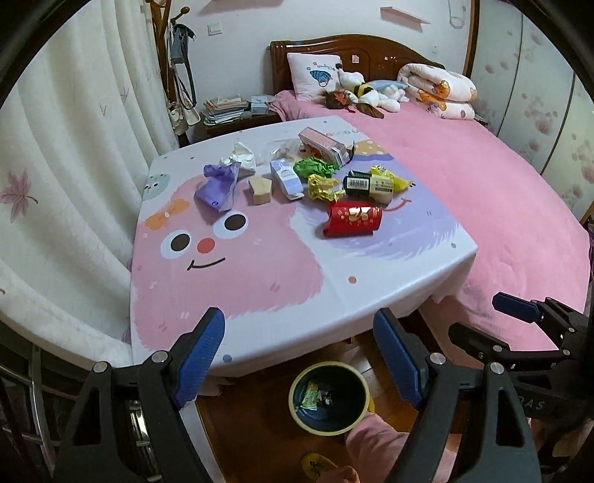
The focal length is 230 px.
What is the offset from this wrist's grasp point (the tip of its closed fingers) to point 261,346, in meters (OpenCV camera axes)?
(-0.046, 0.093, 0.154)

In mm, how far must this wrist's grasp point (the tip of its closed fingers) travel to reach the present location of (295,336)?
181

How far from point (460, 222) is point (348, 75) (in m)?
1.181

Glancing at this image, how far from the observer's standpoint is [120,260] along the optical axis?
0.378 metres

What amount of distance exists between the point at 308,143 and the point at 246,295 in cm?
39.7

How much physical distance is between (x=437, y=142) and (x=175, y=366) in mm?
1344

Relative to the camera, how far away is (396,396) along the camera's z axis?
0.742 metres

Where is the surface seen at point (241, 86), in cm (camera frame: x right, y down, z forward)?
(-38.2, -114.3, 126.1)

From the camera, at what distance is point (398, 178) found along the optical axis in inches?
17.57

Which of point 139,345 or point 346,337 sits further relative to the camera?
point 346,337

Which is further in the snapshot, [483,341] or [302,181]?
[302,181]

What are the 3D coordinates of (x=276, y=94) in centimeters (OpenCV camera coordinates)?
(-13.0, -102.7, 125.9)

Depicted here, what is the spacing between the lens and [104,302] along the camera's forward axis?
0.297 metres

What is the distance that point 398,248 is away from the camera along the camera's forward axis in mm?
372

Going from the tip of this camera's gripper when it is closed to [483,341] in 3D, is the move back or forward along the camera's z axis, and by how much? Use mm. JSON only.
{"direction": "back", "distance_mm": 23}

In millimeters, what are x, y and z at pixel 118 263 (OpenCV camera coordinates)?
(-324, 23, 325)

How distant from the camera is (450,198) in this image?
66.8cm

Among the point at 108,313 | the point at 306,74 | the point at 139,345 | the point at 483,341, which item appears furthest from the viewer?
the point at 306,74

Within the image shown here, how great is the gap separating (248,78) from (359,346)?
5.729 ft

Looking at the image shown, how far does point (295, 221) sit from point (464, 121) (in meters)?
2.030

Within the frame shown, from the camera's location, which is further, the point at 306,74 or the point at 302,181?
the point at 306,74

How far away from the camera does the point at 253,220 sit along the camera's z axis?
41.6 cm

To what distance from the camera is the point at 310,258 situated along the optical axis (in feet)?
1.195

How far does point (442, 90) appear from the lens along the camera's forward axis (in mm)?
1129

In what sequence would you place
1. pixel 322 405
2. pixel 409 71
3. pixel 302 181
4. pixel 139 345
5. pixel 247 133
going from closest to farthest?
pixel 139 345 → pixel 302 181 → pixel 247 133 → pixel 322 405 → pixel 409 71

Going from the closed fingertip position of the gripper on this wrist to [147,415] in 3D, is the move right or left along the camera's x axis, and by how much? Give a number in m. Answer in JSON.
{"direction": "left", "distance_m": 0.047}

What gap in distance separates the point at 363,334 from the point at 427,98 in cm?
175.0
